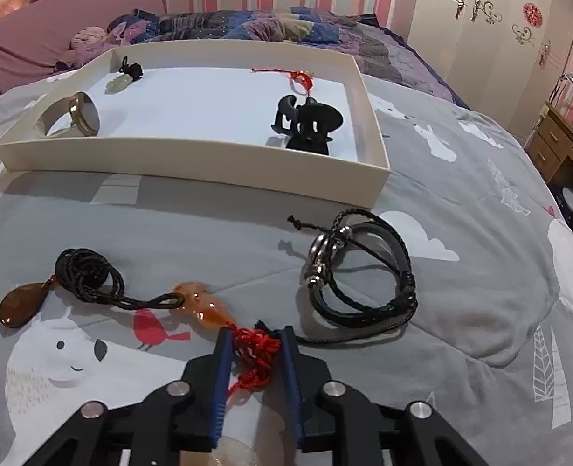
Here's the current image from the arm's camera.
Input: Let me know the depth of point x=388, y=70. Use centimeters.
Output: Its depth is about 99.0 centimeters.
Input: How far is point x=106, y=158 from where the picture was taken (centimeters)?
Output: Point x=106, y=158 sits about 16.4 centimeters away.
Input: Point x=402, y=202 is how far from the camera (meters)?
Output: I'd say 0.193 meters.
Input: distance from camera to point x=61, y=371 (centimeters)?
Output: The camera is 9.4 centimeters from point x=61, y=371.
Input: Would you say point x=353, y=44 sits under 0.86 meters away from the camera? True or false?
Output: False
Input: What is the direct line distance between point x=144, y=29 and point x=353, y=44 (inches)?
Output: About 44.6 inches.
